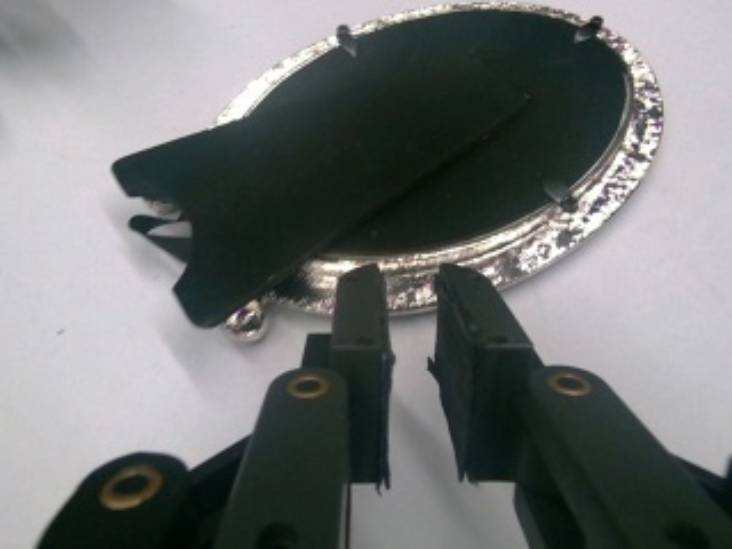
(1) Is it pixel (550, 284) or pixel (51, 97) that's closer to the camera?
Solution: Pixel (550, 284).
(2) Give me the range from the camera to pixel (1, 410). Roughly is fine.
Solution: 13 centimetres.
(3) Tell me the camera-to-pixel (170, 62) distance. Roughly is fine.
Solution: 20 centimetres.
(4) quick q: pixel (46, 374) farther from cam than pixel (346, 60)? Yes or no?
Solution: No.
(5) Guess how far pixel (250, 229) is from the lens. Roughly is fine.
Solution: 14 centimetres.
